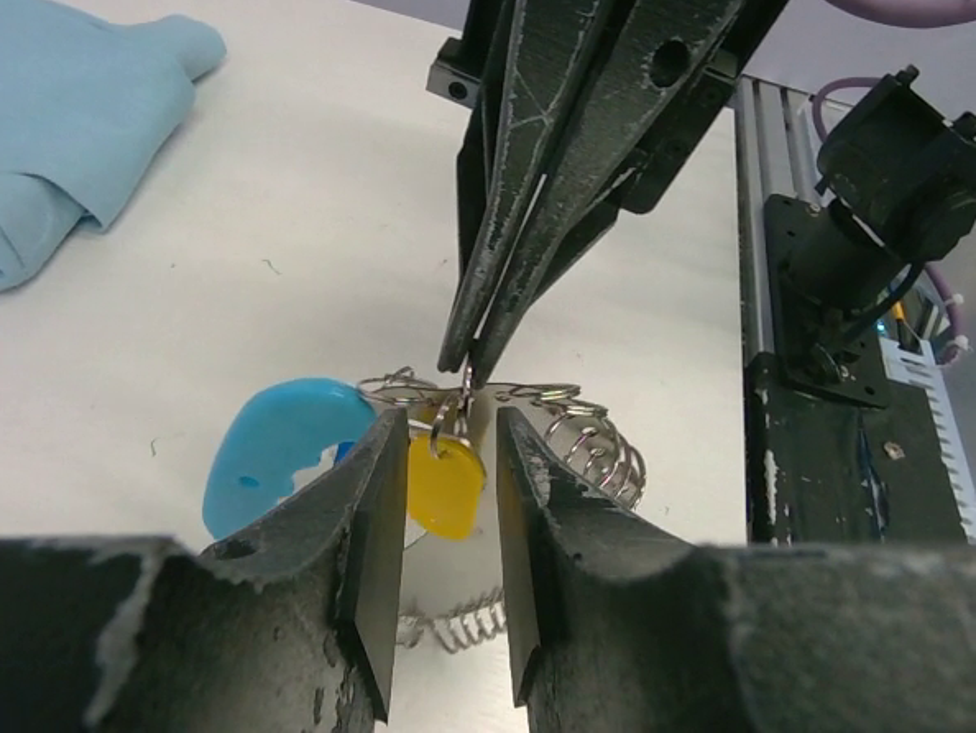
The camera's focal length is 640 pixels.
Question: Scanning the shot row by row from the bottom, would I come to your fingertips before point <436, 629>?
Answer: no

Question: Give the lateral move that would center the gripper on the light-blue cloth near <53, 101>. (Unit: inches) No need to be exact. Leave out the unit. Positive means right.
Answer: -10

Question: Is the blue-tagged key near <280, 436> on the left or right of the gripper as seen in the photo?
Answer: left

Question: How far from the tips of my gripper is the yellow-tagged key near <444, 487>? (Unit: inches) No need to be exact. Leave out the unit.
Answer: 1

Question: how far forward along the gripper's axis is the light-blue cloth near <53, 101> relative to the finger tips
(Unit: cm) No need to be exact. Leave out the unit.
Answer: 29

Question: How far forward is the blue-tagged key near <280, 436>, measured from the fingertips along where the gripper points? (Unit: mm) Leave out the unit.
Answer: 12

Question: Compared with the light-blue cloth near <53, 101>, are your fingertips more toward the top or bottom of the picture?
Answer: bottom

